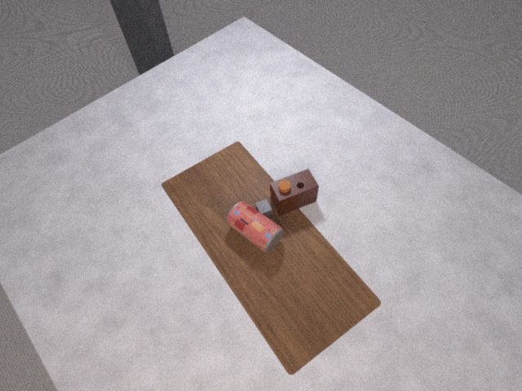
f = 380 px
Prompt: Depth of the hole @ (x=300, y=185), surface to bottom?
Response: 1.9 centimeters.

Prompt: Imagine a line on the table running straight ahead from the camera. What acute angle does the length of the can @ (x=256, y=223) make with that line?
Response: 46°.

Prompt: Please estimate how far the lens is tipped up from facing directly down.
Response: 32°.

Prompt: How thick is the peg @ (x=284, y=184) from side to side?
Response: 2.7 centimeters.

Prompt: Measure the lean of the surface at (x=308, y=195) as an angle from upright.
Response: 0°.

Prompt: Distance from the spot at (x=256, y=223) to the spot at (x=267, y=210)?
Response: 7.8 centimeters.

